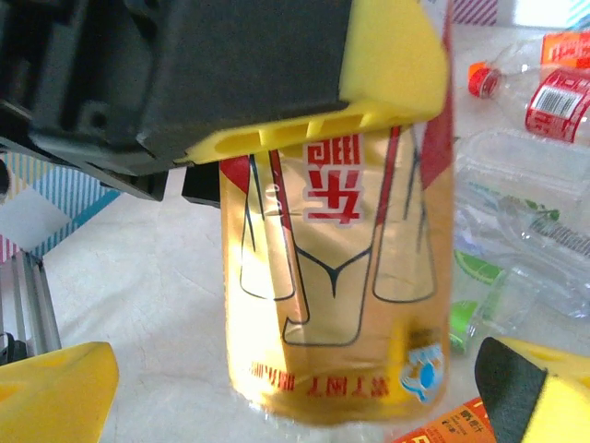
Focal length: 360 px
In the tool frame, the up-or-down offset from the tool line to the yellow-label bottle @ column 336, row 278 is 1 in up.
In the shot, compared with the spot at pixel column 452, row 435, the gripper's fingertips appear higher.
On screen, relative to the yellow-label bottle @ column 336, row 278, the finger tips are lower.
